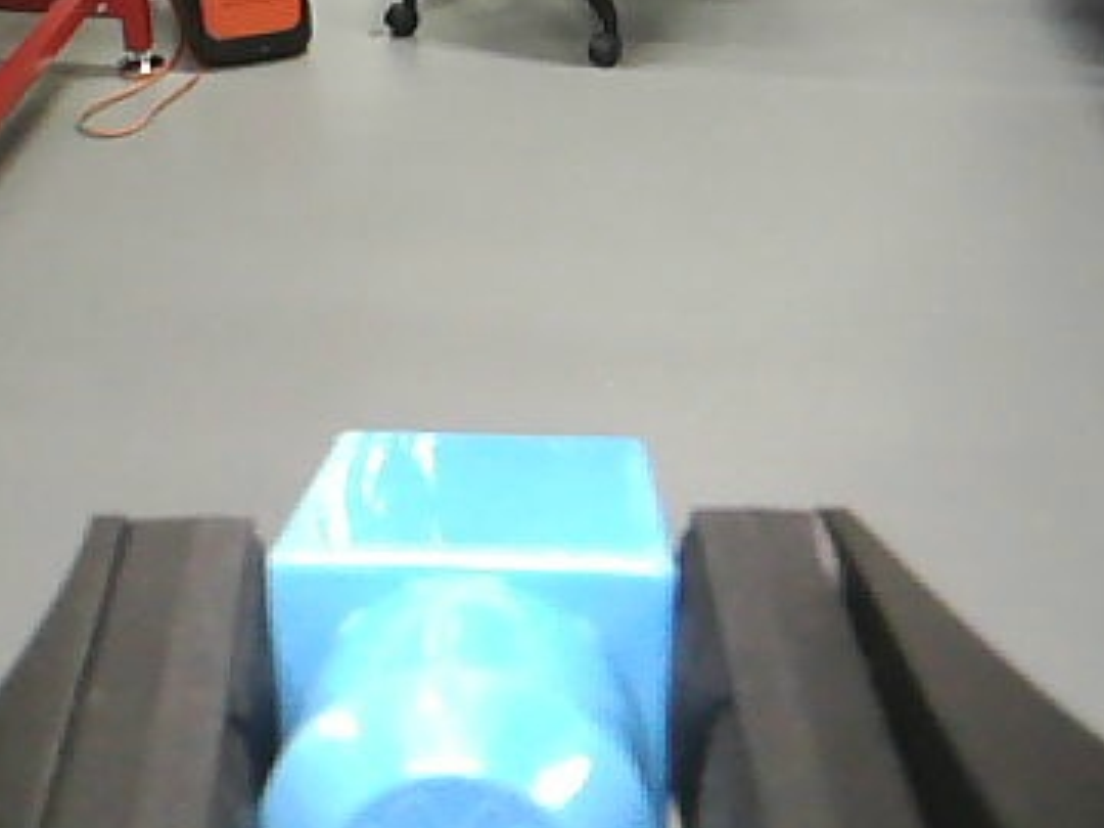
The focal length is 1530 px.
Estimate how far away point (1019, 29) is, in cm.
263.3
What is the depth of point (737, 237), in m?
2.121
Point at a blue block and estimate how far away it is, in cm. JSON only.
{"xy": [470, 587], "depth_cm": 10.1}
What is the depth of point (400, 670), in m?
0.094
